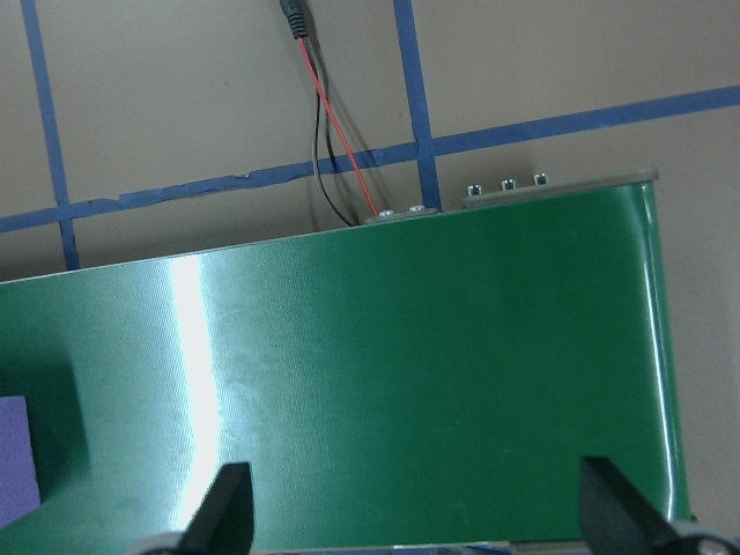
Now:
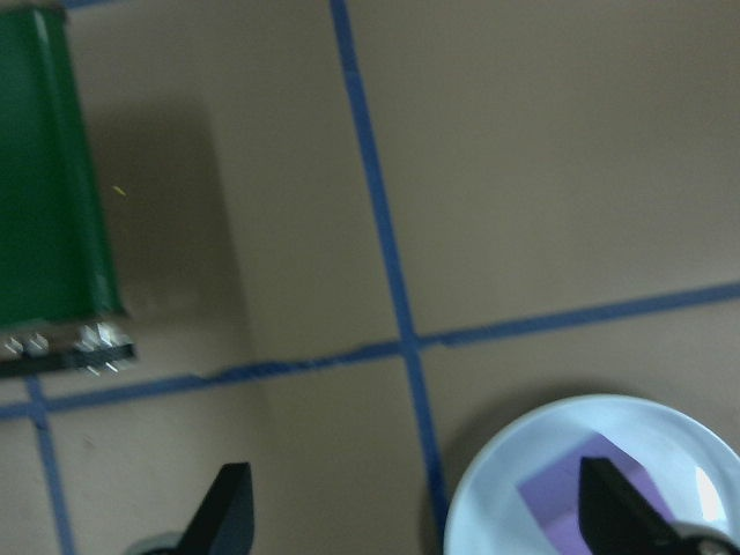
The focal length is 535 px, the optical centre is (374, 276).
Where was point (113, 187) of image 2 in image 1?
hidden
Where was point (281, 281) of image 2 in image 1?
out of view
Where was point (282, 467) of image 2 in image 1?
out of view
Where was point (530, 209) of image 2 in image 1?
out of view
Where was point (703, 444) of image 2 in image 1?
out of view
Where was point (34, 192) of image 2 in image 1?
[633, 403]
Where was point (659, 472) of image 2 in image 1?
out of view
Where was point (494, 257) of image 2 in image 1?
out of view
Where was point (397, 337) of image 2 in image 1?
out of view
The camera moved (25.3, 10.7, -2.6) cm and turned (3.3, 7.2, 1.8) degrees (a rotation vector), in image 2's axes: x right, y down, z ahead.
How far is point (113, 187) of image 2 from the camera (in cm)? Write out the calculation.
Match in image 1: hidden, so can't triangulate
Depth by eye ≈ 33.3 cm
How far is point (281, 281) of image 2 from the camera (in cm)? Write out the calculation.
Match in image 1: out of view, so can't triangulate
Depth by eye ≈ 32.6 cm
